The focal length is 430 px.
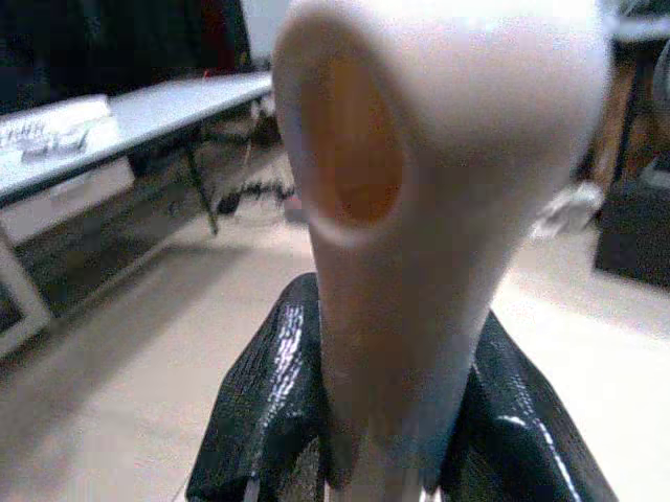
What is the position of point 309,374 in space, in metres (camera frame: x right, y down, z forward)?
(-0.004, 0.018, 0.062)

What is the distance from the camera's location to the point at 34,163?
0.768 meters

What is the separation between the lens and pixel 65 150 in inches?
31.79

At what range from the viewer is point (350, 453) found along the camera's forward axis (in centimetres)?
6.2

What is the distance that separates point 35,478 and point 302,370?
3.762 ft

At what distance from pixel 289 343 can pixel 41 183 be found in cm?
79.4

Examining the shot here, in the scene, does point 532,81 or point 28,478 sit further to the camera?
point 28,478

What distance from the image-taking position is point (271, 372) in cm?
6.0

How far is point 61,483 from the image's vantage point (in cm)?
88.2

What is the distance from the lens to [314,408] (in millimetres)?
60

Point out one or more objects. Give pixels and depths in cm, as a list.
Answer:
- broom handle (418, 229): 5.4 cm

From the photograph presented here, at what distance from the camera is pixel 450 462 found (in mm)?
65

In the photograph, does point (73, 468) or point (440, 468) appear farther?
point (73, 468)

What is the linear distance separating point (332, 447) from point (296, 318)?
0.020 m

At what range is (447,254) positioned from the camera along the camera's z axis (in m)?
0.056

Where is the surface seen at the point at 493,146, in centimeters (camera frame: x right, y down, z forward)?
(1.9, -1.3, 5.2)
